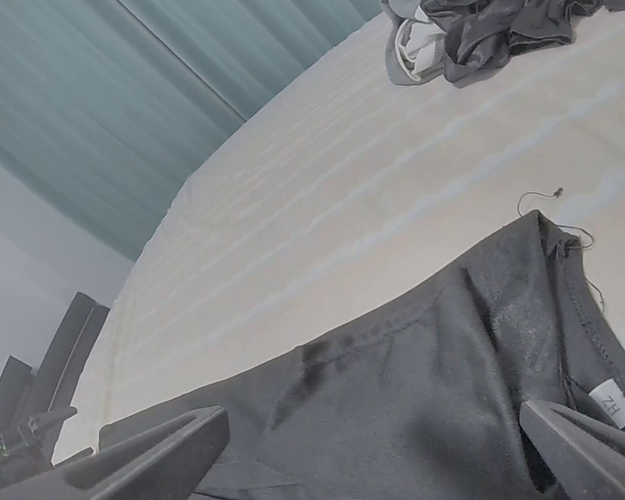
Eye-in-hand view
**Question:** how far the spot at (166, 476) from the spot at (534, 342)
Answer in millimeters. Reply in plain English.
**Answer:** Estimated: 149 mm.

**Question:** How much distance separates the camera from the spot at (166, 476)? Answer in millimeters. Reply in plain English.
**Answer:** Roughly 64 mm.

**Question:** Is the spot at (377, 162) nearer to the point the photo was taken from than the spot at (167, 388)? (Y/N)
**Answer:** Y

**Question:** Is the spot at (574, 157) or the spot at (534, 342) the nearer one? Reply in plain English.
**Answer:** The spot at (534, 342).

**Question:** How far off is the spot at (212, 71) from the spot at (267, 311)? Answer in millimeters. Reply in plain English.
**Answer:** roughly 1625 mm

